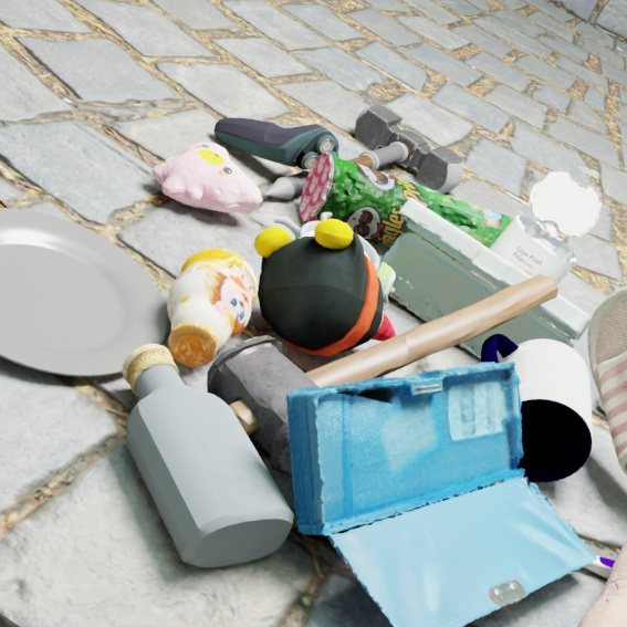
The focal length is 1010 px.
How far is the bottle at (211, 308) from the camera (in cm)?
76.1
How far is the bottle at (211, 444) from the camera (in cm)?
64.3
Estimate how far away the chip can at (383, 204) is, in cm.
104.1
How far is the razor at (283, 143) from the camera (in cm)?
106.6
